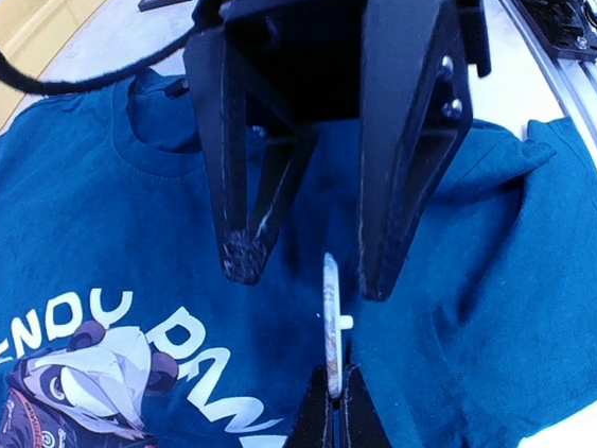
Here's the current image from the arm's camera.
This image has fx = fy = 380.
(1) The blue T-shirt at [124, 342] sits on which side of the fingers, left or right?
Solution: left
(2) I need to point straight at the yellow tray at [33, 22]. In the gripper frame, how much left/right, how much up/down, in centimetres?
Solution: 31.7 to the left, then 12.7 up
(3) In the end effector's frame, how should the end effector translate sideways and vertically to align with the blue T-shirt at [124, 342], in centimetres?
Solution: 10.4 to the left, then 5.0 down
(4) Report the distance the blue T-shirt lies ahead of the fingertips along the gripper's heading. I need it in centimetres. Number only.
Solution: 4.8
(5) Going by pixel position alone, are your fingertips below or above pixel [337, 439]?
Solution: above
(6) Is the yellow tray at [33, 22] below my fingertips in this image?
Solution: no
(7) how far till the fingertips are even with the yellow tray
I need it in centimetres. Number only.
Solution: 27.4
